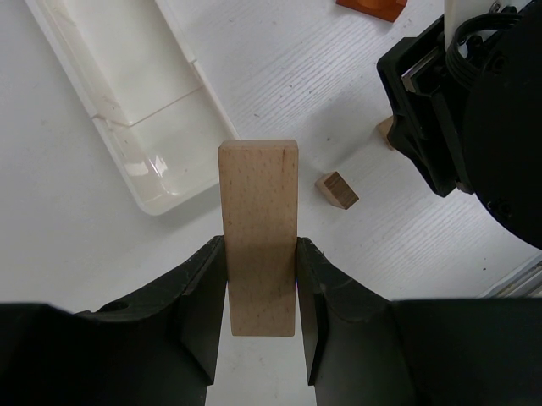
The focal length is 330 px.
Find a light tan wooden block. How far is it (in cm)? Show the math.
Pixel: (258, 169)
Edge pixels: (224, 238), (296, 238)
Size in pixels = 296 - 224 = 72 px
Actual size ≈ 3.0 cm
Depth = focal length * actual size / size in pixels = 330 * 3.0 / 72 = 13.8 cm
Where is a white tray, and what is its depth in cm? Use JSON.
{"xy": [151, 103], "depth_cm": 31.8}
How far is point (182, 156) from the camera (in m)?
0.322
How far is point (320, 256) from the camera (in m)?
0.115
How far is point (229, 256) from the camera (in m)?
0.140
